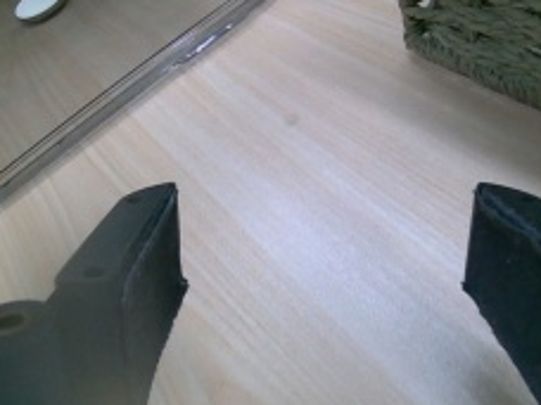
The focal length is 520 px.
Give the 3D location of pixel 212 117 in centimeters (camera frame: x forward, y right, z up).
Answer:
(21.3, -2.4, 3.6)

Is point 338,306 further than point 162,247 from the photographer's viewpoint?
Yes

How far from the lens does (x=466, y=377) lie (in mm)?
124

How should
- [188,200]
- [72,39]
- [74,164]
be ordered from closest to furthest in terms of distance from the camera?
[188,200] → [74,164] → [72,39]

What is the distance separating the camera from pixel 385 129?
7.00 inches

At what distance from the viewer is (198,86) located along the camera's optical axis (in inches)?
9.01

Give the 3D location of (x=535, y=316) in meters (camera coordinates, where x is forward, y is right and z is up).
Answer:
(0.076, 0.039, -0.017)

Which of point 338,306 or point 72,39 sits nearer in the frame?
point 338,306

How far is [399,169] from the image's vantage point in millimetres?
166

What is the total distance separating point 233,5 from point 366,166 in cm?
12.8

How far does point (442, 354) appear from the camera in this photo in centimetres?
12.9

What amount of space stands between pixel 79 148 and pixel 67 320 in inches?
7.00

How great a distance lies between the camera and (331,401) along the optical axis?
0.132 meters

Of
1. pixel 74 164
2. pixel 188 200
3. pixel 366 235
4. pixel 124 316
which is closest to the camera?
pixel 124 316

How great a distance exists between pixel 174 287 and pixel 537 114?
0.128m

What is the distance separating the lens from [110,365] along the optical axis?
71 mm

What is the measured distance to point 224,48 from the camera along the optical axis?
9.41 inches

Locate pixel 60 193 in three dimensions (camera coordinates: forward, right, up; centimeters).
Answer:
(21.8, -8.8, 0.4)

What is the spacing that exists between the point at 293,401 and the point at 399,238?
5.5 cm

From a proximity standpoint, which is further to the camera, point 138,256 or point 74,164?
point 74,164

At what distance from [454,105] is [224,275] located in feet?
0.315

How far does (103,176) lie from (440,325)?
0.146 metres

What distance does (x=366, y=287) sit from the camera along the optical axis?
147 mm
